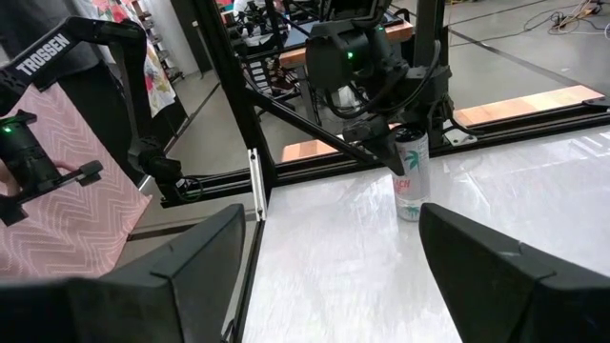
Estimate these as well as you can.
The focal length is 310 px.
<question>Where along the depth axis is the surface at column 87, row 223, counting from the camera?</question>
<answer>~1.92 m</answer>
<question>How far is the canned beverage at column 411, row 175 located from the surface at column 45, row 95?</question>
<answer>~2.34 m</answer>
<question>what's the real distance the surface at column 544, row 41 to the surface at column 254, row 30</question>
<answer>~3.03 m</answer>
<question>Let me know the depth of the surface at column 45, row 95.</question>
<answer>~1.93 m</answer>
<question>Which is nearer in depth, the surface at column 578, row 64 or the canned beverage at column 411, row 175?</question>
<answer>The canned beverage at column 411, row 175</answer>
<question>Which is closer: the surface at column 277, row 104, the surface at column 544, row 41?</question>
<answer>The surface at column 277, row 104</answer>
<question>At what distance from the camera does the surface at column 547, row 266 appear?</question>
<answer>~0.07 m</answer>
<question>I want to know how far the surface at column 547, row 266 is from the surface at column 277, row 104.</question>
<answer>~0.59 m</answer>
